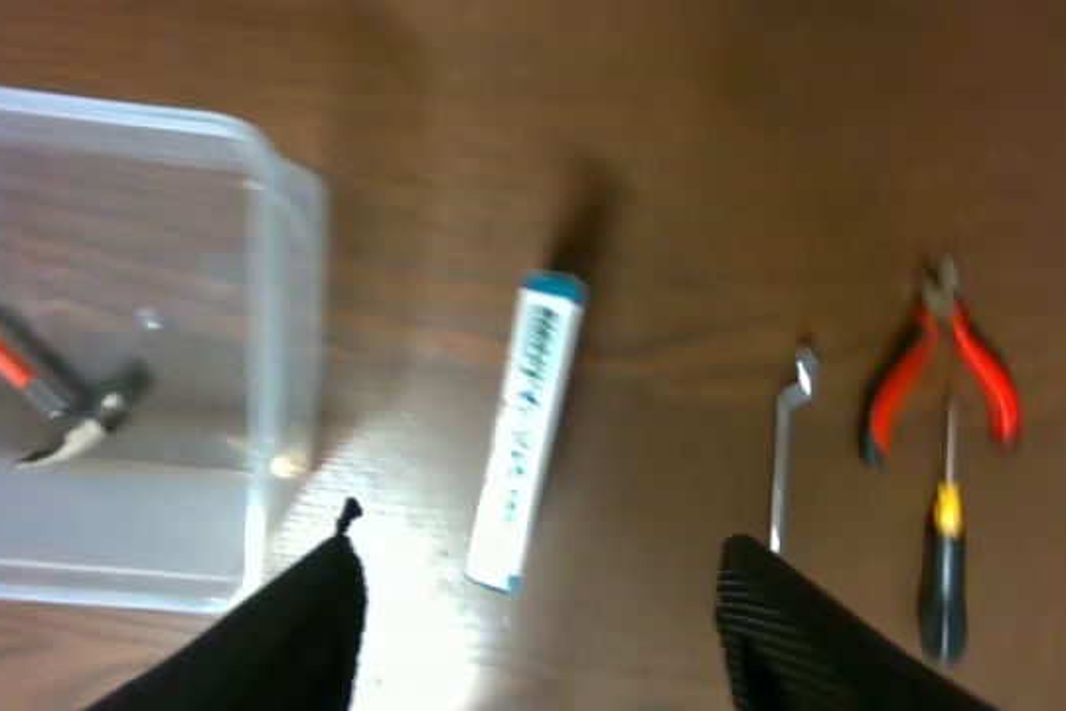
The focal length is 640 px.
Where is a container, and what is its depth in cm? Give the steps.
Pixel: (123, 216)
Endpoints: (101, 605), (121, 104)
Size in pixels = sqrt((121 - 101)^2 + (605 - 104)^2) = 501 px
Physical size: about 26.6 cm
Distance from the camera = focal length * physical size / size in pixels = 640 * 26.6 / 501 = 34.0 cm
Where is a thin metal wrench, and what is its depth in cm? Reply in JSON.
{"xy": [794, 395], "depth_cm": 33.2}
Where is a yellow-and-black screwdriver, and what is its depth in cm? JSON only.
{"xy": [944, 613], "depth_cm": 33.6}
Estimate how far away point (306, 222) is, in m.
0.315
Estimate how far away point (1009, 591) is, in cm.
35.4
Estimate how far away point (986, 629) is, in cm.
35.8
